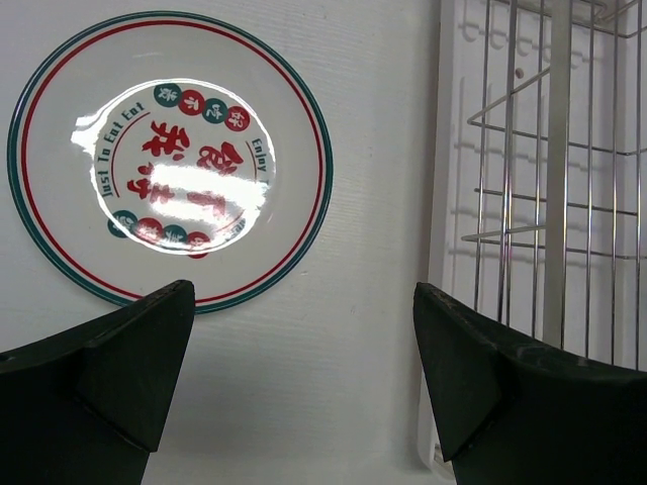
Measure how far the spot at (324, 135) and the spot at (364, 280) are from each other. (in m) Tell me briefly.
approx 0.115 m
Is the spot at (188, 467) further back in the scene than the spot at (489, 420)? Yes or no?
yes
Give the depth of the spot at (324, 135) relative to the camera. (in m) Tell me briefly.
Roughly 0.284 m from the viewpoint.
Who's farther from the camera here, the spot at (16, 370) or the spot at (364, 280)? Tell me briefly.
The spot at (364, 280) is farther.
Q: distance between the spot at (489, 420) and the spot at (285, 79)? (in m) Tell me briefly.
Close to 0.258 m.
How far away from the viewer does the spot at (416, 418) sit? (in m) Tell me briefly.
Maybe 0.320 m.
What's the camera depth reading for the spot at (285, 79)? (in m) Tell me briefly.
Somewhere near 0.280 m.
